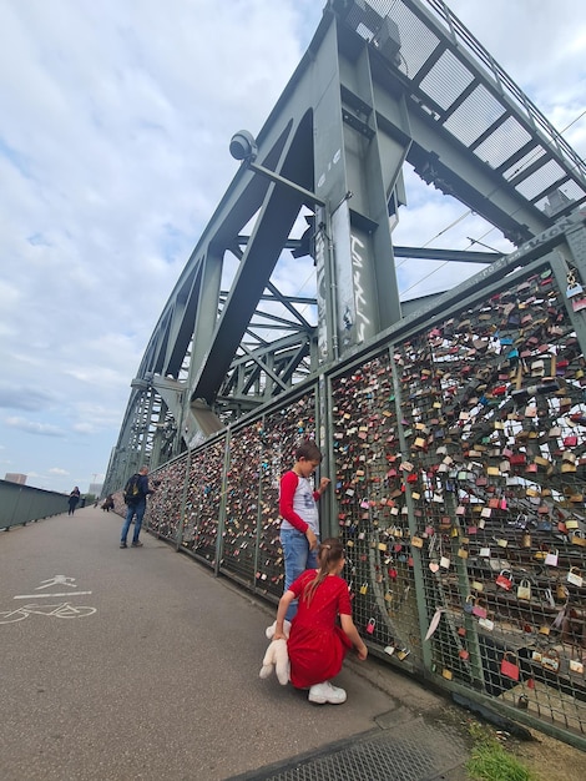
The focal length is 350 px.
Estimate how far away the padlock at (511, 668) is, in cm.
149.2
